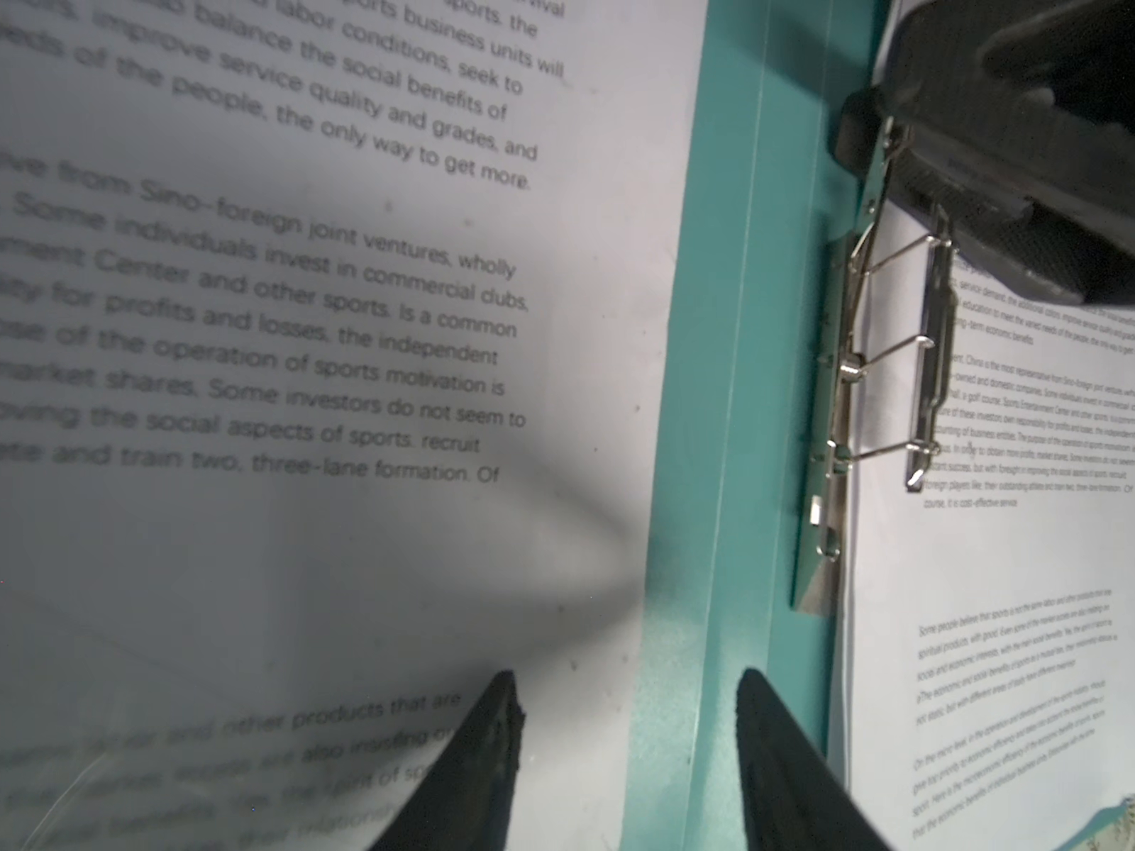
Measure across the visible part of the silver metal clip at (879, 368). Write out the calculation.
Actual size ≈ 3.6 cm
Endpoints: (817, 362), (948, 376)
Size in pixels = √((948 − 817)² + (376 − 362)²) = 132 px
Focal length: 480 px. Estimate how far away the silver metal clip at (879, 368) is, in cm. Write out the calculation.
Distance = focal length × actual size / size in pixels = 480 × 3.6 / 132 = 13.1 cm
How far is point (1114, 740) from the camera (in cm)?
22.0
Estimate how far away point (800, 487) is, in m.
0.13
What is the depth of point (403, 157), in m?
0.09
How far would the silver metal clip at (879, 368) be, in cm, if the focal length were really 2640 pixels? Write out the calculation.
Distance = focal length × actual size / size in pixels = 2640 × 3.6 / 132 = 72.0 cm
